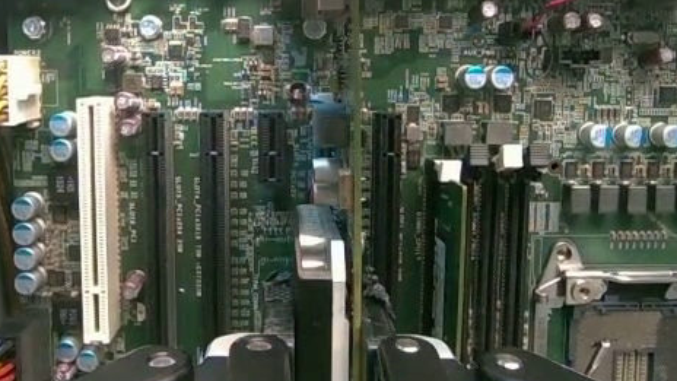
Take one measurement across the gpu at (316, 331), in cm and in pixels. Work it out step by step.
Actual size ~ 1.2 cm
Endpoints: (295, 331), (349, 331)
Apparent size = 349 - 295 = 54 px
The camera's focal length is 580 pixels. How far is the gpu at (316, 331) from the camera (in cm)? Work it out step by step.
Distance from the camera = focal length * actual size / apparent size = 580 * 1.2 / 54 = 12.9 cm
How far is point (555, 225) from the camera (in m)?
0.211
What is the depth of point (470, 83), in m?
0.200
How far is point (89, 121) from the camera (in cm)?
19.6
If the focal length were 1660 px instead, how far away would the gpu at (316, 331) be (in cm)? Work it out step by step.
Distance from the camera = focal length * actual size / apparent size = 1660 * 1.2 / 54 = 36.9 cm
